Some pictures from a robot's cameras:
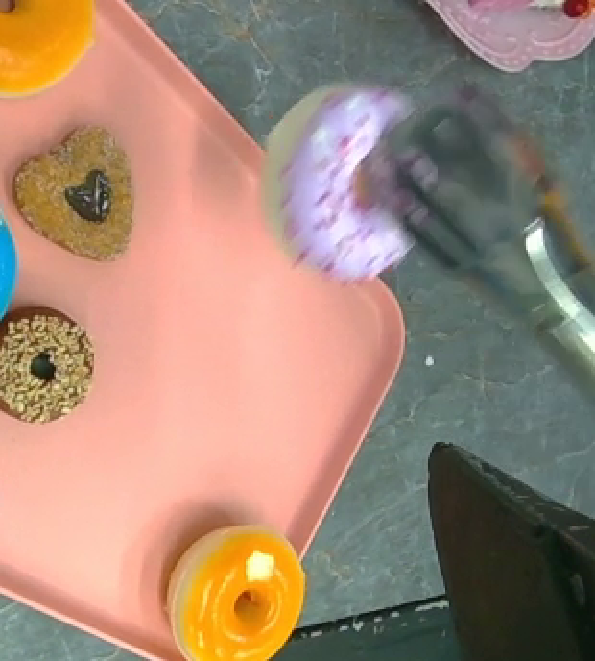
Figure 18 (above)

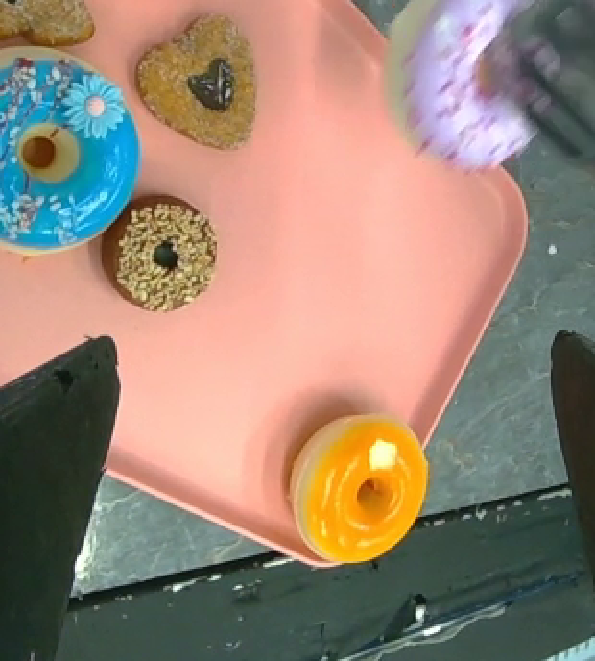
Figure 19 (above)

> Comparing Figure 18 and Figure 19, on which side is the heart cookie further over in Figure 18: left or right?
left
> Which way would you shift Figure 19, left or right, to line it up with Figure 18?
left
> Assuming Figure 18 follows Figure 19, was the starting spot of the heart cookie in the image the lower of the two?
no
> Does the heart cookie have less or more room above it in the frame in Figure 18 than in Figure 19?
more
